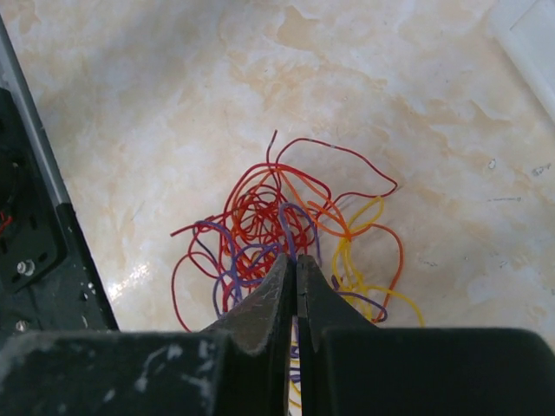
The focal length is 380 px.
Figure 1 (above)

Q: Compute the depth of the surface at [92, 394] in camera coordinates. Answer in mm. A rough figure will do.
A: 31
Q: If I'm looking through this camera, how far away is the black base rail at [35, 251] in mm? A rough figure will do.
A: 336
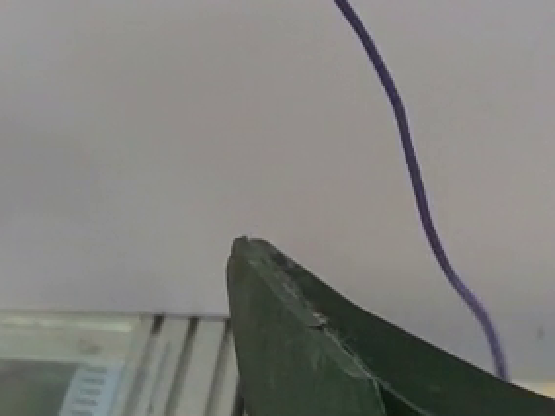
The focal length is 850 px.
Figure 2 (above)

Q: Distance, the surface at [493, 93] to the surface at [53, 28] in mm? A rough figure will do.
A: 290
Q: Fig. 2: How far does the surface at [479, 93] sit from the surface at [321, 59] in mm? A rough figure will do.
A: 99
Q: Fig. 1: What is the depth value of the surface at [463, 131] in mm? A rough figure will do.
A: 219
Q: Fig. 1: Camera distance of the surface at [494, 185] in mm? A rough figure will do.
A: 208
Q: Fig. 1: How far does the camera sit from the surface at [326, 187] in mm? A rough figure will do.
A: 250
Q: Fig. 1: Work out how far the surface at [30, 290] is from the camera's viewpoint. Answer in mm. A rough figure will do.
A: 341
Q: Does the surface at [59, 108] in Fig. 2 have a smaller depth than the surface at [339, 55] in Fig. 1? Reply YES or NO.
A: NO.
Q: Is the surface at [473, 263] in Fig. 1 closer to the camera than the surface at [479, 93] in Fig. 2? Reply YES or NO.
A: YES.
